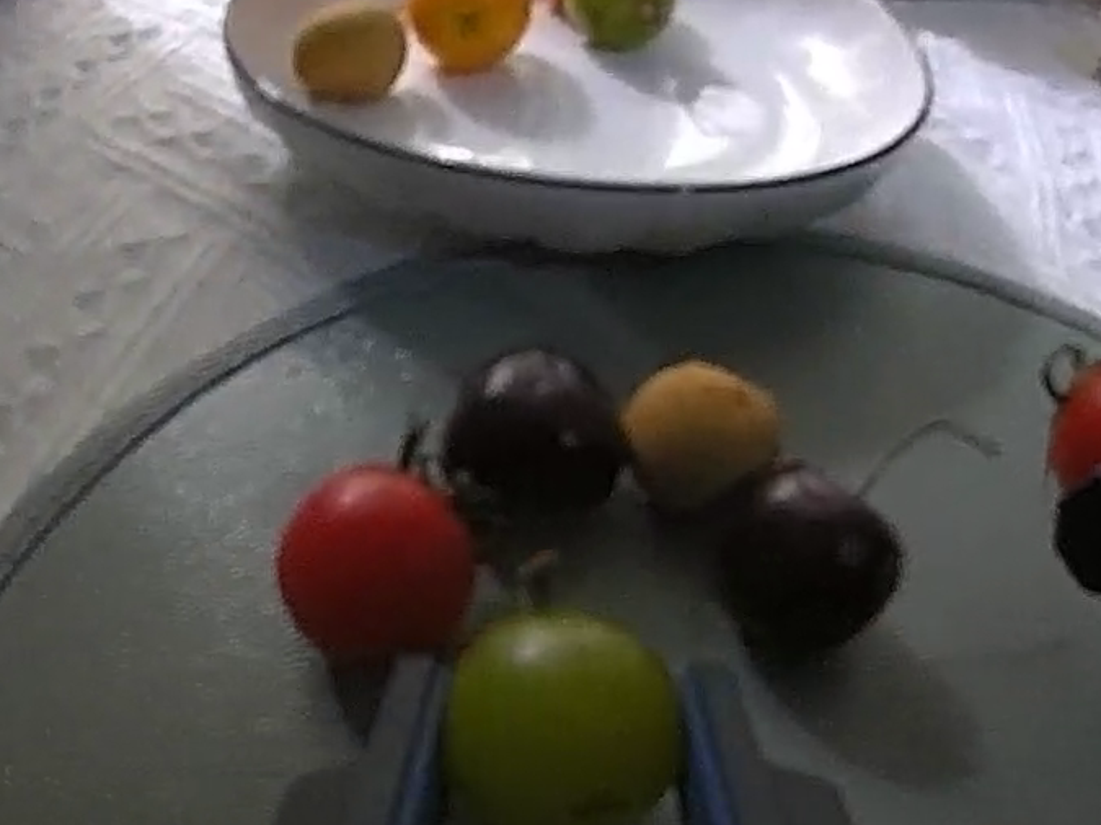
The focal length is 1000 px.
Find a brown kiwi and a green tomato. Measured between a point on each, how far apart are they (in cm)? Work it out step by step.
Brown kiwi: pixel (702, 431), depth: about 15.5 cm
Green tomato: pixel (557, 727), depth: about 10.7 cm
Offset in the image plane: about 4.0 cm
Depth offset = 15.5 - 10.7 = 4.8 cm
Straight-line distance = sqrt(offset in the image plane^2 + depth offset^2) = sqrt(4.0^2 + 4.8^2) = 6.2 cm
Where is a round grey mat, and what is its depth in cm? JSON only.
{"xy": [100, 752], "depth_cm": 12.9}
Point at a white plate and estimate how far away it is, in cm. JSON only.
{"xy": [772, 126], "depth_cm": 24.6}
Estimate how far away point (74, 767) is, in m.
0.127
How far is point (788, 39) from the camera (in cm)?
27.1
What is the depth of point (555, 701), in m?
0.108
